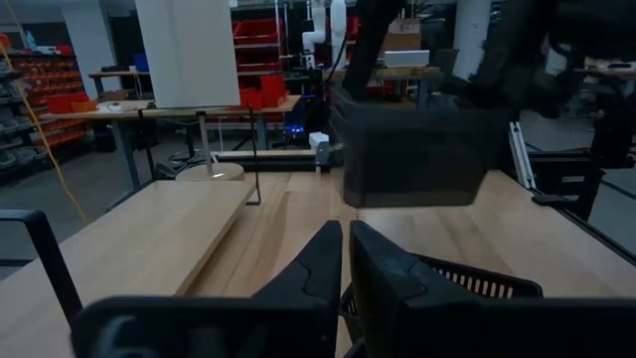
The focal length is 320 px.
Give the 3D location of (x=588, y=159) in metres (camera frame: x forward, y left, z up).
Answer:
(0.695, -0.587, 0.049)

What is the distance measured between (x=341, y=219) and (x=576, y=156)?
0.579 meters

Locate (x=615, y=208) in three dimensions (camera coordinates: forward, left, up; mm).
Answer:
(2065, -1916, -172)

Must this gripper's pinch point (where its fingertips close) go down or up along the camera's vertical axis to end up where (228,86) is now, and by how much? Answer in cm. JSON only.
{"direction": "up", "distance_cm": 19.1}

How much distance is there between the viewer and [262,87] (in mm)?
2113

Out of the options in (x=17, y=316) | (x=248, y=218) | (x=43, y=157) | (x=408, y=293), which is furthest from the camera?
(x=43, y=157)

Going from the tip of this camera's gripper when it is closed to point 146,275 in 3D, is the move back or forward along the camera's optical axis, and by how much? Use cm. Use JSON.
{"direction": "forward", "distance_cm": 24.0}

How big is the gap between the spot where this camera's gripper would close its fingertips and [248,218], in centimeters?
44.7

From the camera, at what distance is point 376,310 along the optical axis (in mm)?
78

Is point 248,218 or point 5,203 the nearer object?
point 248,218

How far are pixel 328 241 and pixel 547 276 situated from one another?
0.411 m

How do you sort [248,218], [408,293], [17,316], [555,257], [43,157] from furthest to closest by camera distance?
1. [43,157]
2. [248,218]
3. [555,257]
4. [17,316]
5. [408,293]

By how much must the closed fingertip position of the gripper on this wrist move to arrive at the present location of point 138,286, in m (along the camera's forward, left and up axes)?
(0.224, 0.200, -0.091)

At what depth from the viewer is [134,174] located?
8.276 feet

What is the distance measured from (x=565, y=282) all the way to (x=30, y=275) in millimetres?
637

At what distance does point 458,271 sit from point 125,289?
337 millimetres

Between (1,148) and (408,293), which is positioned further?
(1,148)

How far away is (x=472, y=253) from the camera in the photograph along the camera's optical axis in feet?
1.418

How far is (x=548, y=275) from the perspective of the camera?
0.383 m

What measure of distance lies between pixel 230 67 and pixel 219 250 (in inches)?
12.83

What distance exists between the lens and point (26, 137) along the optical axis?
327.7 centimetres

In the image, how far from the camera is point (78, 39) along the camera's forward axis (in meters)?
3.777

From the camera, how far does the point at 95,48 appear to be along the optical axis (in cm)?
384.6

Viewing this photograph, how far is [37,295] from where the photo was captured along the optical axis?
1.149 feet

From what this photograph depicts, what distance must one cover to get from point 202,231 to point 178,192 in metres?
0.160

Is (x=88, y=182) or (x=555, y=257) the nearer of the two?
(x=555, y=257)

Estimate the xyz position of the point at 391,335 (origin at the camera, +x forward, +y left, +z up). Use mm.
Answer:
(69, -15, -33)
